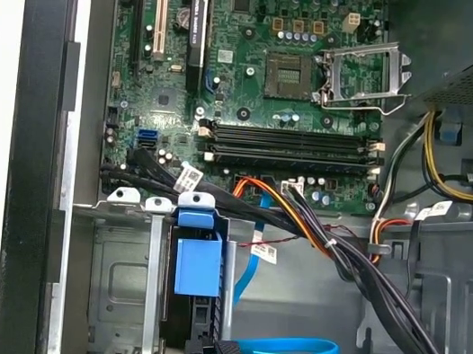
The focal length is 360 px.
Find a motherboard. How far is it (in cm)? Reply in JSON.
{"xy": [219, 83], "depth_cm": 31.6}
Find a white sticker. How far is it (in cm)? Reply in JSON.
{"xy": [265, 252], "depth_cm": 27.3}
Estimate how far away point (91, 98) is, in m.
0.256
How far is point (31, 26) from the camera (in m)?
0.153
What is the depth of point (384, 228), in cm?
29.3
